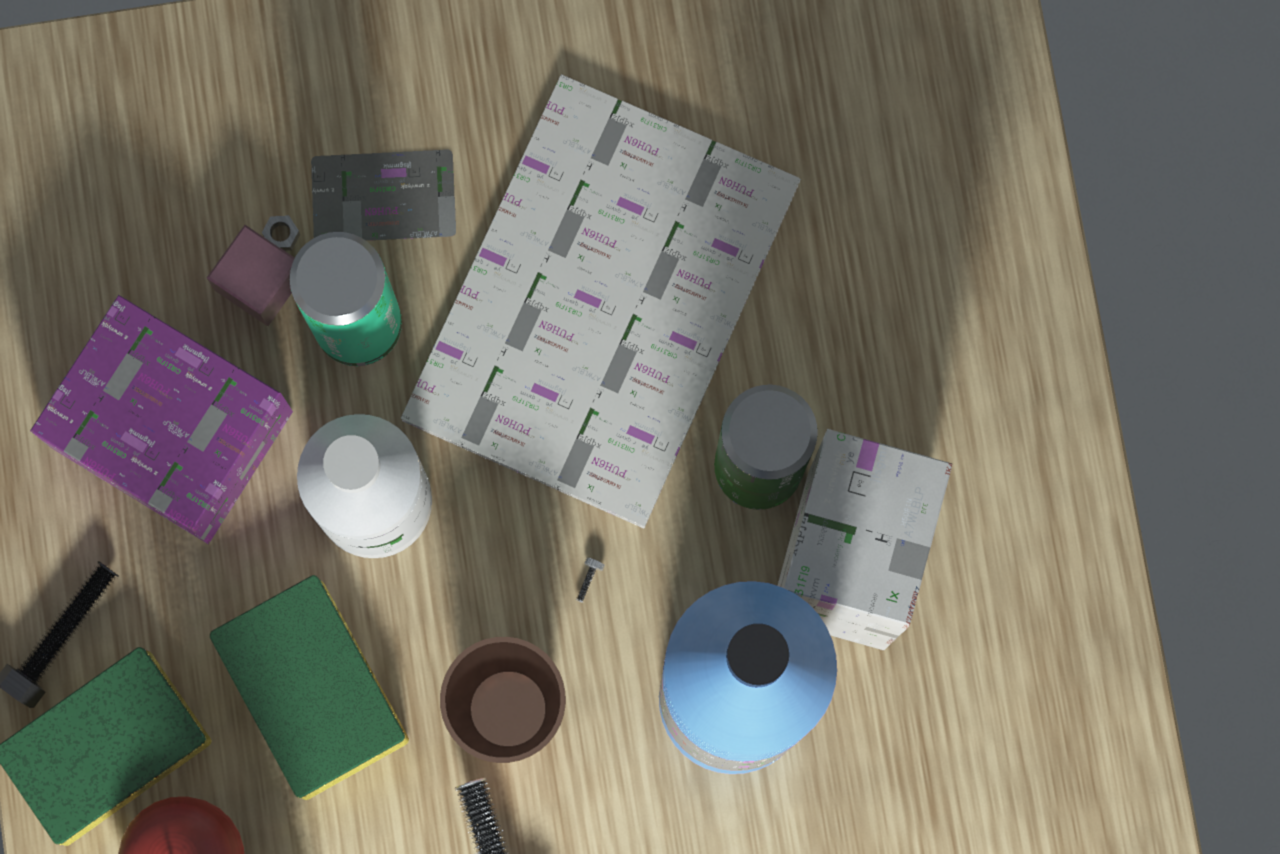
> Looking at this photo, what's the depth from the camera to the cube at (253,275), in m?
around 1.7 metres
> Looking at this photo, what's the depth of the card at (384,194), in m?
around 1.7 metres
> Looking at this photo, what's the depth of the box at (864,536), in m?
around 1.6 metres
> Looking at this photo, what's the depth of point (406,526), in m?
around 1.6 metres
